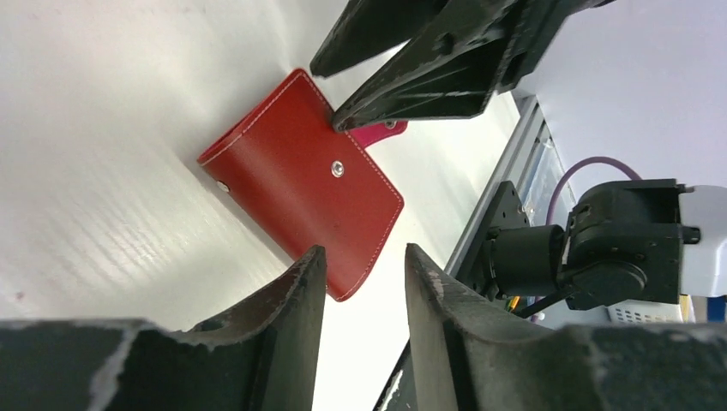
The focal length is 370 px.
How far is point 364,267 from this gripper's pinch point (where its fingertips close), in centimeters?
5.8

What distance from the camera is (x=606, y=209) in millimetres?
266

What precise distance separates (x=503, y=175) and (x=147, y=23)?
35.6cm

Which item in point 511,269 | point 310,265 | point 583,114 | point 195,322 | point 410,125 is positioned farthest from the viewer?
point 583,114

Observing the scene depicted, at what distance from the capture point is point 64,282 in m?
0.13

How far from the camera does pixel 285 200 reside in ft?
0.58

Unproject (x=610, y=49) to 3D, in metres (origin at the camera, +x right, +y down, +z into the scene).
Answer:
(0.301, -0.197, 0.458)

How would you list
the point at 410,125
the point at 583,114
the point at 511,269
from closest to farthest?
the point at 410,125 → the point at 511,269 → the point at 583,114

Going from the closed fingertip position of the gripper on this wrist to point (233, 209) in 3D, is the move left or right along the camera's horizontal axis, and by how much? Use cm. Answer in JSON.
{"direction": "left", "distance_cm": 6.4}

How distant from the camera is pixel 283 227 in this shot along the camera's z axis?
180mm

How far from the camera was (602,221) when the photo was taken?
26.1cm

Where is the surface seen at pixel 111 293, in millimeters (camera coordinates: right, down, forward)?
(-97, 33, 139)

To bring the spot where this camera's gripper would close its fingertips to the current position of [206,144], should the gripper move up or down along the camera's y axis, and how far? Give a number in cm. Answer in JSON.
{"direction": "up", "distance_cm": 4.8}

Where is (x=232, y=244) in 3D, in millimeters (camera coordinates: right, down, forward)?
(-65, 18, 175)

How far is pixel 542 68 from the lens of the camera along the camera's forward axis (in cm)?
50.9

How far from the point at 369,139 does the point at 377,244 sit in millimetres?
63

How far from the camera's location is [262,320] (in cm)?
7.6

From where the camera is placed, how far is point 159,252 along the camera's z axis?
5.99 inches

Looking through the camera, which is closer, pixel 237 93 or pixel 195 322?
pixel 195 322

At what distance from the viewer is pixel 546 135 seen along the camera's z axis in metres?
0.54

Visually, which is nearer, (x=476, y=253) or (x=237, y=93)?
(x=237, y=93)

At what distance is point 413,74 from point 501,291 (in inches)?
9.36

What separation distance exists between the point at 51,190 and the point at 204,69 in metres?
0.08

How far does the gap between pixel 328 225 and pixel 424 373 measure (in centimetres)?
10.9

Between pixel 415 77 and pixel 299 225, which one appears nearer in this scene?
pixel 415 77

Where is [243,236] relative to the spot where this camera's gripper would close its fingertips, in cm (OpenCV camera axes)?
(-5.9, -0.4, 3.1)

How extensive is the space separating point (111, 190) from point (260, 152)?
60mm
